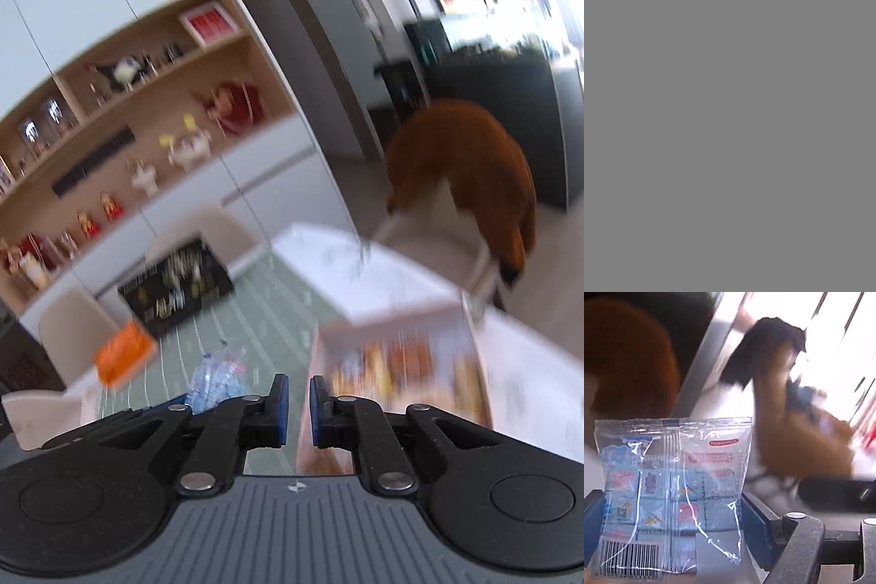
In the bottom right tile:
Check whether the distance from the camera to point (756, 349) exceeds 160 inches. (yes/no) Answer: No
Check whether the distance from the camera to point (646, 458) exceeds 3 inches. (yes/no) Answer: Yes
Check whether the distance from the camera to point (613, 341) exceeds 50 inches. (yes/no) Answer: No
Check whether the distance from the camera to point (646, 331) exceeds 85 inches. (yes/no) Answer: No
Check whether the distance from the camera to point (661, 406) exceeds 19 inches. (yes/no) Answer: Yes
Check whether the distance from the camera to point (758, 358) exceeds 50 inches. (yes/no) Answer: Yes
